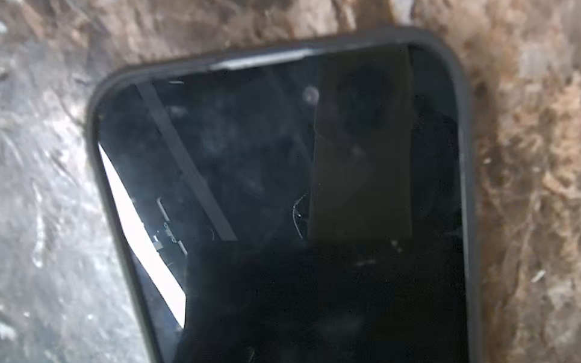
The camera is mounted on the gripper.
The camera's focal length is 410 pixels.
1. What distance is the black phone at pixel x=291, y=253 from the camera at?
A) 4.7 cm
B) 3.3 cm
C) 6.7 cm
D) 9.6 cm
D
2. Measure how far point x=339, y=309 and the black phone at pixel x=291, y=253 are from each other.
1.8 cm
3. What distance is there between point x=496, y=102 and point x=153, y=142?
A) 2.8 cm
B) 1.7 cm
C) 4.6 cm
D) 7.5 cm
D
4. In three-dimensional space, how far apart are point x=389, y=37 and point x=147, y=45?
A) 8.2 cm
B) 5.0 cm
B
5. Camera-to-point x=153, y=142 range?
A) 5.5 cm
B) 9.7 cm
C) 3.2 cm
B
